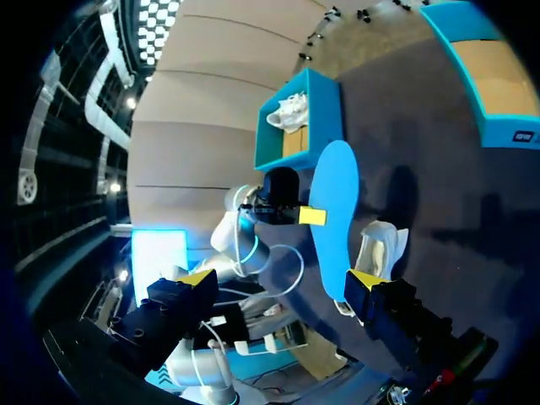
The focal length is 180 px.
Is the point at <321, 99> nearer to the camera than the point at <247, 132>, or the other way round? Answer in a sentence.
That's the point at <321, 99>.
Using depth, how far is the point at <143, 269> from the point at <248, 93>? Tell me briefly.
About 231 cm, straight-line.
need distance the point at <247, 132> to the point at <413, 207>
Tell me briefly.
Somewhere around 180 cm.
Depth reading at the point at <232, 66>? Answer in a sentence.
The camera is 160 cm from the point at <232, 66>.
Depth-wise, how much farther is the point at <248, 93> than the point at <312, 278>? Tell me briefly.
by 120 cm
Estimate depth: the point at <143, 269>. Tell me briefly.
Roughly 132 cm.
